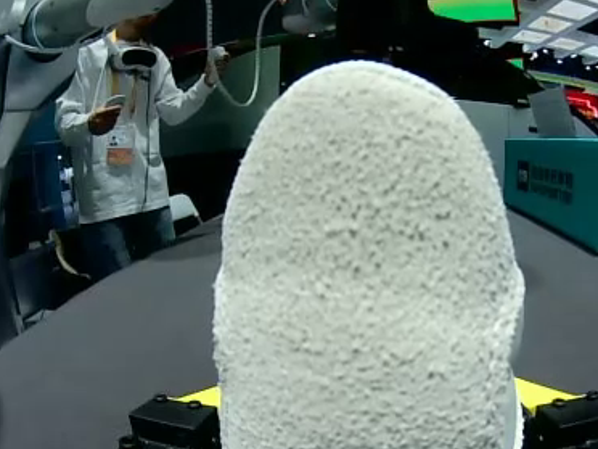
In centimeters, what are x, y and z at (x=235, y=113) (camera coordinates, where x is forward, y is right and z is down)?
(262.8, -53.7, -88.8)

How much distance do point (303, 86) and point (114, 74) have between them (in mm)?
1121

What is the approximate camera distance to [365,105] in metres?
0.060

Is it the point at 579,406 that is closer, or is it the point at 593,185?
the point at 579,406

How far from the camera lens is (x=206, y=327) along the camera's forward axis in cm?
24.6

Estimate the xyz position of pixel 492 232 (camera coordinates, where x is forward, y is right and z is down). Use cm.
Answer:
(5.4, 3.5, 0.1)

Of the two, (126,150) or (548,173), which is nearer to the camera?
(548,173)

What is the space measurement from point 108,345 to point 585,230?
20.66 inches

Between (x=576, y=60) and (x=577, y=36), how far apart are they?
591 mm

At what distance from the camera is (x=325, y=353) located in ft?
0.171

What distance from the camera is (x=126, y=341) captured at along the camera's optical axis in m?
0.231

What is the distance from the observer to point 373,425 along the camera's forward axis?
4.6 centimetres

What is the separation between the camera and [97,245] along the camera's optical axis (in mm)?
970

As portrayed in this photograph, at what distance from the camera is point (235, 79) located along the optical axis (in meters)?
2.579

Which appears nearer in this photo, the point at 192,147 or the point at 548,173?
the point at 548,173

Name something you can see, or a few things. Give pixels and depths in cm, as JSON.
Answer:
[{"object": "fuzzy heel collar", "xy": [370, 306], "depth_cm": 5.3}]

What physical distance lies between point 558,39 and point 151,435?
25.576 ft

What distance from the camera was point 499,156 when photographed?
2.221m
